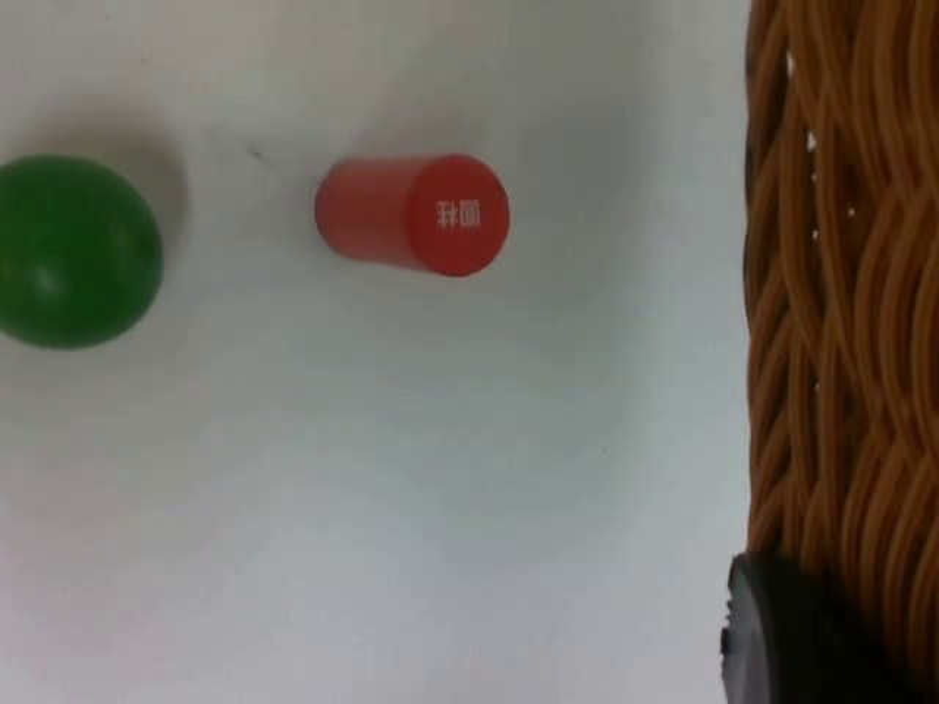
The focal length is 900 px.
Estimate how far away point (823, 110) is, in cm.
10.8
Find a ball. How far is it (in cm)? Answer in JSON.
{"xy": [66, 250], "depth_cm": 19.4}
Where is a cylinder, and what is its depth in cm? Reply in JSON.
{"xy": [414, 216], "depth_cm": 21.4}
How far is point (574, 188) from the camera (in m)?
0.306
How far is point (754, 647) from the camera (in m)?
0.114
